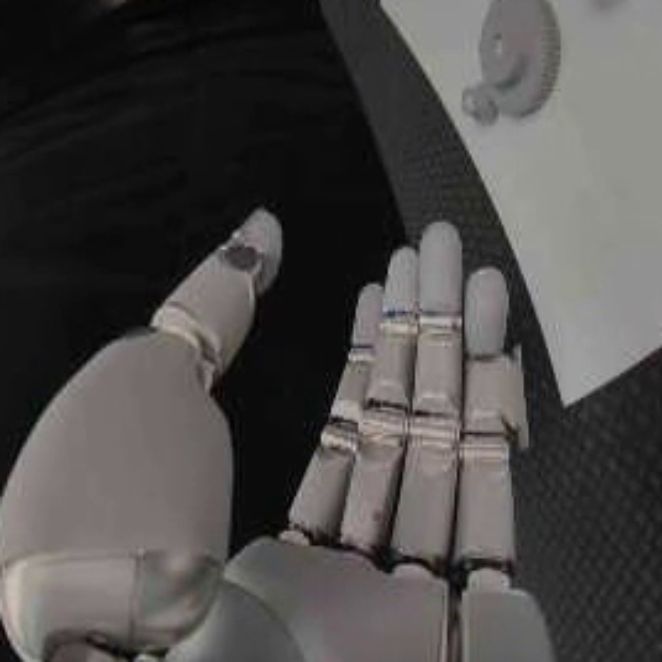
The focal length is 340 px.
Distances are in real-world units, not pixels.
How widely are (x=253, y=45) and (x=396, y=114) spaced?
99.3cm

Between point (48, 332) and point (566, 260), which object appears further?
point (48, 332)

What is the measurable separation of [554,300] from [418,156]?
0.650 feet

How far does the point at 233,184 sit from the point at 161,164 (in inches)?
8.89

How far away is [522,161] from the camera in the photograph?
0.599ft

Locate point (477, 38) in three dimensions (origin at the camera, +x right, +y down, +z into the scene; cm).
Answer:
(10.6, -15.8, 19.2)

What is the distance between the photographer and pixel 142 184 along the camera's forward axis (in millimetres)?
798

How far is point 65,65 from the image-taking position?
925 millimetres

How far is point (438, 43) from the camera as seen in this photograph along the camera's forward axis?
241mm

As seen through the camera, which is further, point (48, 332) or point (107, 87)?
point (107, 87)

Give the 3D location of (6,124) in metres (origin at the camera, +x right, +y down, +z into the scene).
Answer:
(-1.243, -0.695, 0.842)

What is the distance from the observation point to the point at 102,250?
0.713 metres

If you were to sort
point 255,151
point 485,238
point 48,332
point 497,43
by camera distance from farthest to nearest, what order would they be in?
point 255,151
point 48,332
point 485,238
point 497,43

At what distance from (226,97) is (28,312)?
769mm

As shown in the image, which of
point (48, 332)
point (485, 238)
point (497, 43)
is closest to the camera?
point (497, 43)

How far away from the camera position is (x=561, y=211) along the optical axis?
0.159 m

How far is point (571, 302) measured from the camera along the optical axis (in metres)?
0.161

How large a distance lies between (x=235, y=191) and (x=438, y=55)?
0.667 metres

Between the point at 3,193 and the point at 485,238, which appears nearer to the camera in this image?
the point at 485,238

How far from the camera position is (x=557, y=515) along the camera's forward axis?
17.4cm

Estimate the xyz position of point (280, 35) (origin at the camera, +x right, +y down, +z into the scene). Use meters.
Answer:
(-0.153, -0.883, 1.083)

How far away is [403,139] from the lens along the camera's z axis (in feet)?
1.157

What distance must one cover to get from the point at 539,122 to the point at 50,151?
4.192 ft
